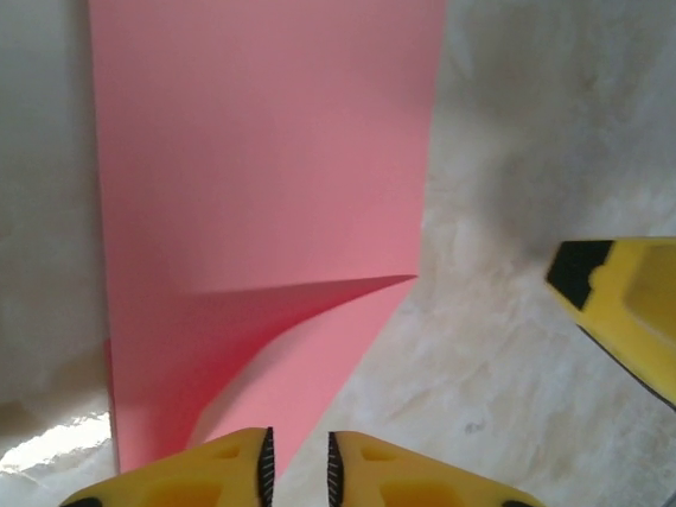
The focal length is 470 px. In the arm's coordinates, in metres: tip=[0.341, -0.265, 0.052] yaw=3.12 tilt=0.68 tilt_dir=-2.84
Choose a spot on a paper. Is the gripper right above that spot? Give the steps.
Paper: at (265, 116)
Spot straight below the gripper: (218, 385)
Gap right in the picture ≈ 0.015 m
Gap up in the picture ≈ 0.067 m
Picture right, in the arm's axes = (cos(yaw), sin(yaw)) = (cos(3.12), sin(3.12)) = (-1.000, 0.022)
Picture up, in the arm's axes = (-sin(yaw), cos(yaw)) = (-0.022, -1.000)
Move = gap right · picture right + gap up · picture up = 0.015 · (-1.000, 0.022) + 0.067 · (-0.022, -1.000) = (-0.016, -0.067) m
New position = tip + move = (0.341, -0.265) + (-0.016, -0.067) = (0.325, -0.332) m
Length of the move = √((-0.016)² + (-0.067)²) = 0.069 m
Lined up (within 0.02 m)? 0.069 ≥ 0.02, so no
